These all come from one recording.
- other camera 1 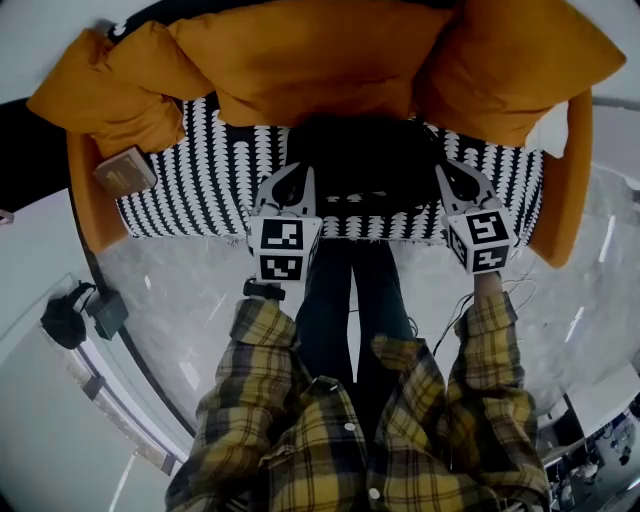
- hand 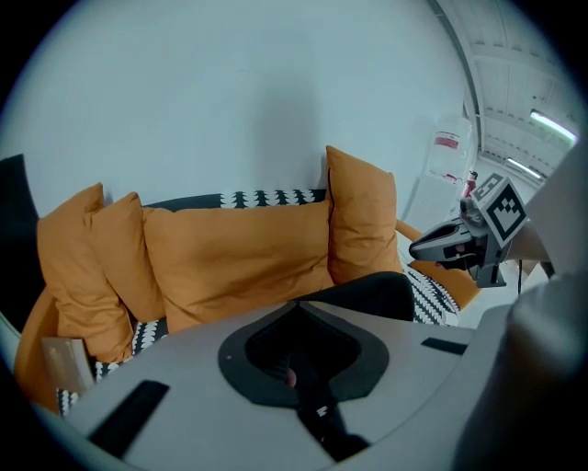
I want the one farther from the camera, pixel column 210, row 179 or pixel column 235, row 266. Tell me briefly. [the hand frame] Probably pixel column 210, row 179.
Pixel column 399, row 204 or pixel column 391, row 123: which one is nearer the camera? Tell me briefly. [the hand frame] Closer: pixel column 391, row 123
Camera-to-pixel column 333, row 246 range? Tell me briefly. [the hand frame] Somewhere near 0.450 metres.
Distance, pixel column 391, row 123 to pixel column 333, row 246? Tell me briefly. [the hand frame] Straight line: 0.669 metres.
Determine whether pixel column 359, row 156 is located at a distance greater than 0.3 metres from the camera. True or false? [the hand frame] True
